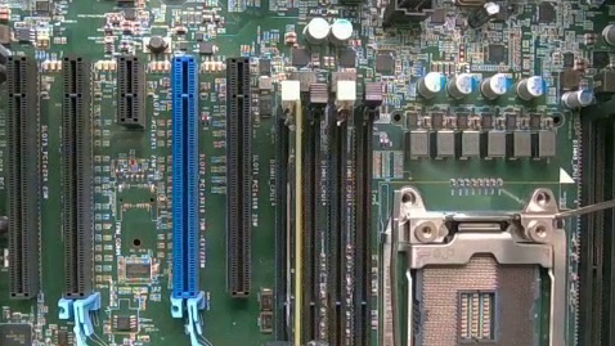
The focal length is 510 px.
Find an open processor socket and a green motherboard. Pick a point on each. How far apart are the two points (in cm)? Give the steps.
Open processor socket: at (476, 297), depth ≈ 20.2 cm
Green motherboard: at (148, 17), depth ≈ 19.6 cm
Difference across the image ≈ 17.0 cm
Depth difference = 20.2 - 19.6 = 0.6 cm
Straight-line distance = sqrt(difference across the image^2 + depth difference^2) = sqrt(17.0^2 + 0.6^2) = 17.0 cm
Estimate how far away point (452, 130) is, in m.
0.20
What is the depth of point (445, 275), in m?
0.20
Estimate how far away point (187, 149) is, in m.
0.19
